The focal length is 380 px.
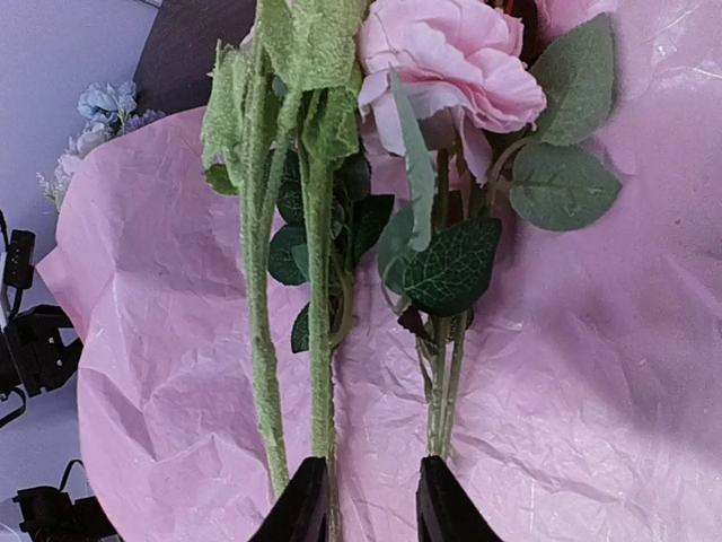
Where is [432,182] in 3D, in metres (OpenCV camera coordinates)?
(0.017, -0.023, 0.098)

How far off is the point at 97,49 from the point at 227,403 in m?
0.579

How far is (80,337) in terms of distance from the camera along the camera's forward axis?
249 millimetres

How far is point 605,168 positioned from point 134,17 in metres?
0.686

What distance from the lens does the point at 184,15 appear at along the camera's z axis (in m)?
0.354

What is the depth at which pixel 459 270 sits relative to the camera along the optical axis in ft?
0.385

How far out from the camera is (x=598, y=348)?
112mm

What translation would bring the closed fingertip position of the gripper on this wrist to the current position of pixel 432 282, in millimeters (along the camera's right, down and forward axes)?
(19, -50, 25)

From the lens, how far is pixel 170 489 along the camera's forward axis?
211mm

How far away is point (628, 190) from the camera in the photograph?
0.347 ft

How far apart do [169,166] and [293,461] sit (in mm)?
185

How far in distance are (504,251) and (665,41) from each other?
9.8 centimetres

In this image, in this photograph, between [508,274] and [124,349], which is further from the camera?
[124,349]

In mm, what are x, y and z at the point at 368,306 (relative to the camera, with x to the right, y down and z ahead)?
(1, 17, 171)

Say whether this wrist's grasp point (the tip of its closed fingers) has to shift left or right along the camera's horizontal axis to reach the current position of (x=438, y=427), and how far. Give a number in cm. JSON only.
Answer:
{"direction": "right", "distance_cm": 2.6}

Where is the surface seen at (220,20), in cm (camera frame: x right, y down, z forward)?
(-13.8, -23.3, 29.0)

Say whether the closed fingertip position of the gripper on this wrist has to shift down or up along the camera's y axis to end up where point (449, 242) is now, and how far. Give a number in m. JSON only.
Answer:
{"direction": "up", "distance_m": 0.063}

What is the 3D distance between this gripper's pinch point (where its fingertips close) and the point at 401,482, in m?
0.076

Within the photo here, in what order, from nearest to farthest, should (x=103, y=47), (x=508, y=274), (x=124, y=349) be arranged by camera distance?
(x=508, y=274)
(x=124, y=349)
(x=103, y=47)

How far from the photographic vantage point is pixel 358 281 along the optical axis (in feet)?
0.571

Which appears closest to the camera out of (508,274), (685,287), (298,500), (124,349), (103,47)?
(298,500)

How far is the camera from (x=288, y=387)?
7.86 inches

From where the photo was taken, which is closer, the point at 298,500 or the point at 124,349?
the point at 298,500

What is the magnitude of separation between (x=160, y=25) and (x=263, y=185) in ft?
1.604

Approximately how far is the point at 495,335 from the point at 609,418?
53 millimetres

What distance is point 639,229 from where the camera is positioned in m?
0.104

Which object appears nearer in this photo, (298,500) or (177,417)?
(298,500)
